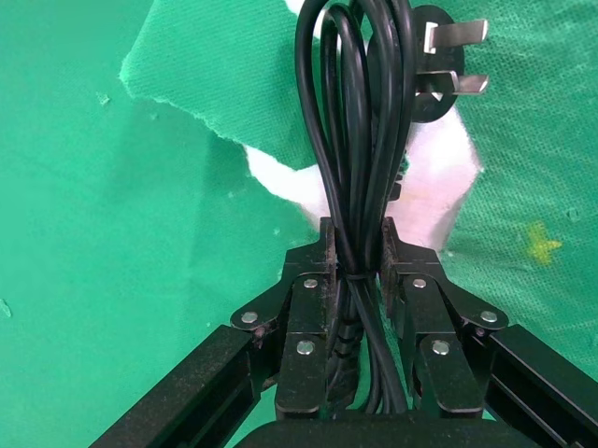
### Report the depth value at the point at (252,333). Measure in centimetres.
10.5 centimetres

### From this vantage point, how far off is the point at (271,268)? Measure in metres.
0.207 metres

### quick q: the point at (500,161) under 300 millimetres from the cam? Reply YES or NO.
YES

